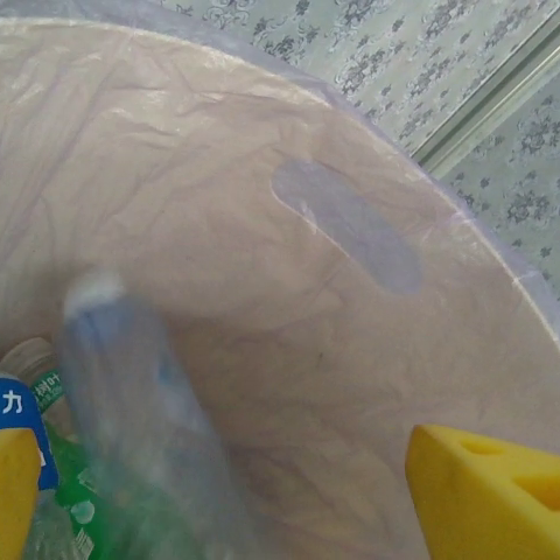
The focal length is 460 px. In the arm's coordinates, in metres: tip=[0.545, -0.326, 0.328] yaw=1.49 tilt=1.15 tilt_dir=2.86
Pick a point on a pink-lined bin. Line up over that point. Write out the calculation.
Pink-lined bin: at (326, 292)
Where the gripper would land: (87, 546)
Error right in the image ≈ 0.092 m
Error up in the image ≈ 0.116 m
Image right, in the arm's axes = (cos(yaw), sin(yaw)) = (cos(1.49), sin(1.49)) = (0.081, 0.997)
Image up, in the arm's axes = (-sin(yaw), cos(yaw)) = (-0.997, 0.081)
Move = error right × image right + error up × image up = 0.092 × (0.081, 0.997) + 0.116 × (-0.997, 0.081) = (-0.108, 0.101) m
Goal = tip + move = (0.545, -0.326) + (-0.108, 0.101) = (0.437, -0.225) m
Distance to move = √((-0.108)² + 0.101²) = 0.148 m
Already lined up (within 0.02 m)? 0.148 ≥ 0.02, so no
